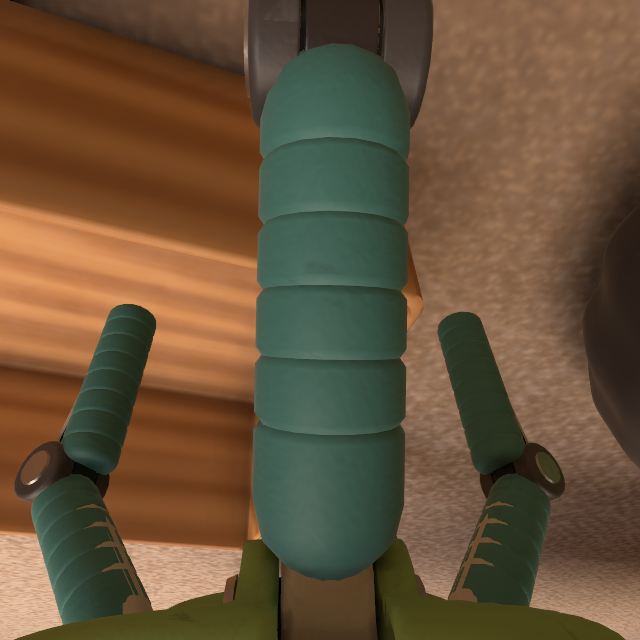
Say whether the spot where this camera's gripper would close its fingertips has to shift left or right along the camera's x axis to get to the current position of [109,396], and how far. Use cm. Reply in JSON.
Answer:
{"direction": "left", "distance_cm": 4.8}

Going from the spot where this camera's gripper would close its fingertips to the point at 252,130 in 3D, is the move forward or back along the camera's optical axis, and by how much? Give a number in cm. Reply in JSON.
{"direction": "forward", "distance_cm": 11.4}

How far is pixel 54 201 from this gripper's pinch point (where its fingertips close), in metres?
0.097

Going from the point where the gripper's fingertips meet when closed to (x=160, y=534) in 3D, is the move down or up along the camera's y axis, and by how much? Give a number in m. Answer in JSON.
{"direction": "down", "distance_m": 0.204}

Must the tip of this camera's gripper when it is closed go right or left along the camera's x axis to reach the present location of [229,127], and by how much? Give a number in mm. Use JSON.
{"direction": "left", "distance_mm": 40}

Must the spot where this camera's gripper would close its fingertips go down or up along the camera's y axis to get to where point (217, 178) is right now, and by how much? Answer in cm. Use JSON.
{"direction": "up", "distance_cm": 4.1}

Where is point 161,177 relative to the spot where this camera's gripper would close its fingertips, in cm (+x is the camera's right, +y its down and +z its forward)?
(-5.9, -3.7, 6.6)

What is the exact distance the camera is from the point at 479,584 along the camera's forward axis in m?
0.090

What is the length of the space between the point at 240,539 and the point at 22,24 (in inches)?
15.84

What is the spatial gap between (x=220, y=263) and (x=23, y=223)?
14.2 centimetres

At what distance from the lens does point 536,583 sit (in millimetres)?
1201

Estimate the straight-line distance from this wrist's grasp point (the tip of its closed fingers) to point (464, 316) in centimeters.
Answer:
5.4

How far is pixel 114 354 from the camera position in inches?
5.08

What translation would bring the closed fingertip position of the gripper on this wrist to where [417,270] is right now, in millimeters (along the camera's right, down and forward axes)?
(86, -21, 276)

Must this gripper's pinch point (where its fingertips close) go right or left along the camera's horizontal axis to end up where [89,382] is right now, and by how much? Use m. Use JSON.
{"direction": "left", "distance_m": 0.054}

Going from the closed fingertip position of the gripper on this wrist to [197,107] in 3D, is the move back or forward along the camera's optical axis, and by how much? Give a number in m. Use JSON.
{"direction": "forward", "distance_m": 0.111}

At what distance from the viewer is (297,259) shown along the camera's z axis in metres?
0.039

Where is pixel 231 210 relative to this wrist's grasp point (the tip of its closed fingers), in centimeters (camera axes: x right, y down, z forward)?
(-3.1, -2.4, 6.6)

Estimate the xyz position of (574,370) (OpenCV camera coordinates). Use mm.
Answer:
(273, 54, 521)

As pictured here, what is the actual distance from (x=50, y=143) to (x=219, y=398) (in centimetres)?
36.8
